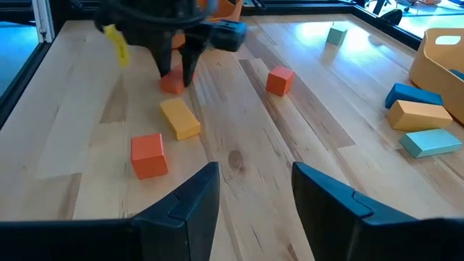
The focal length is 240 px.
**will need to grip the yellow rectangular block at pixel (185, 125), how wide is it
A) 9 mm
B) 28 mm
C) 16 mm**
B)

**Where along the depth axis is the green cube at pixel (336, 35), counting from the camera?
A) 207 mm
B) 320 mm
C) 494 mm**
C)

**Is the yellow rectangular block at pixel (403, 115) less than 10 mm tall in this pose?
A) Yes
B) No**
B)

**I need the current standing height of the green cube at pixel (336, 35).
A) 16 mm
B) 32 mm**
B)

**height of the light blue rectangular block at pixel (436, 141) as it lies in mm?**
16 mm

